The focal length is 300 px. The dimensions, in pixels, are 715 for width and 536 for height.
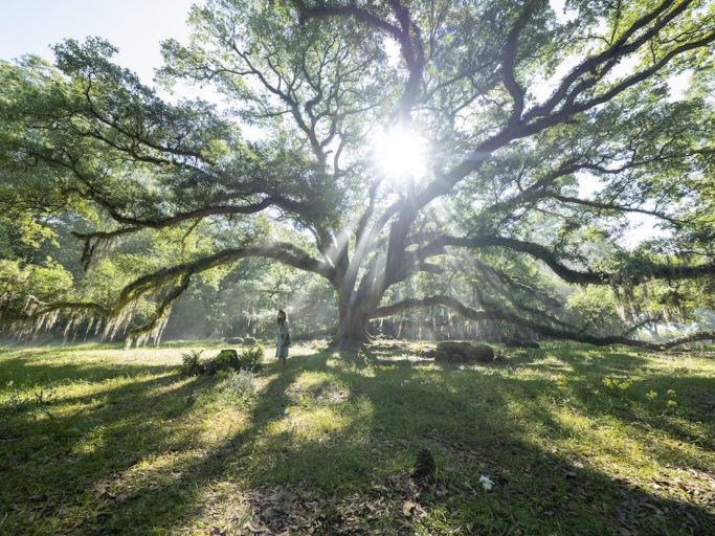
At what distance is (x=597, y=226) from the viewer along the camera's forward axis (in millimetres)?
13656

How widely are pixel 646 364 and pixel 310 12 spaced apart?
1769cm

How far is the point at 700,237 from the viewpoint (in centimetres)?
978

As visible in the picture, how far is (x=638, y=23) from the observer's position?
26.4 feet

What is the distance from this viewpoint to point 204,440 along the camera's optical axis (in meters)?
4.59

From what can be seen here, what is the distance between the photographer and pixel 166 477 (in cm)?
352

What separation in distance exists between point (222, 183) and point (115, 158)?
205 inches

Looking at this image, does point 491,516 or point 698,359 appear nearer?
point 491,516

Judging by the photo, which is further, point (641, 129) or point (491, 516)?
point (641, 129)

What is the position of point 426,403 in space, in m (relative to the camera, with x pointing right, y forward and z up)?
(1.50, 6.51, -2.97)

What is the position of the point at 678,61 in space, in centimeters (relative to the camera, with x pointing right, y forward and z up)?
(1152, 1087, 742)

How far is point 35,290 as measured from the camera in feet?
36.4

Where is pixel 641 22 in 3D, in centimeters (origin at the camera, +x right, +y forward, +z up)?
(754, 804, 653)

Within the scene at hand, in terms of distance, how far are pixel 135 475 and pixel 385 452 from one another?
3.21 metres

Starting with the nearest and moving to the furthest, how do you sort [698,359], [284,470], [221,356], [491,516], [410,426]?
[491,516]
[284,470]
[410,426]
[221,356]
[698,359]

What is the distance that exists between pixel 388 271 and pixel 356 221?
5522 millimetres

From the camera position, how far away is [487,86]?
11.7 m

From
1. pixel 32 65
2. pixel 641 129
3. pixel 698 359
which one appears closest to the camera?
pixel 641 129

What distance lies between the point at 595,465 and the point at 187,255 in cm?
1711

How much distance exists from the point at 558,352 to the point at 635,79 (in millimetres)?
13014

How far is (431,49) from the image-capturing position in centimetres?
1129

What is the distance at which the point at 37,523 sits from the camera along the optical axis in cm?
265

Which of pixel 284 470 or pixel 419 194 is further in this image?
pixel 419 194
